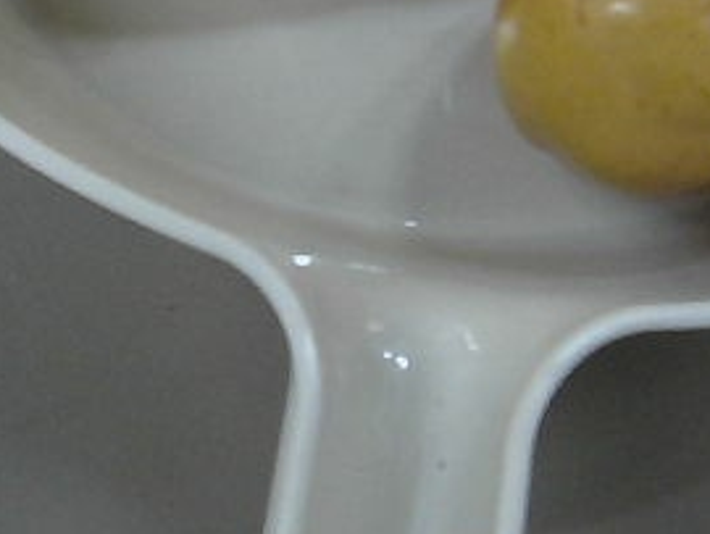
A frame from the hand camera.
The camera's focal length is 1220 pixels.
farthest of point (285, 90) and point (703, 167): point (285, 90)
farthest of point (330, 388) and point (332, 117): point (332, 117)
farthest of point (566, 459) and point (592, 61): point (566, 459)
point (692, 398) z distance from camera: 0.219 metres
Euclidean distance point (703, 167) to point (692, 398): 0.057 metres
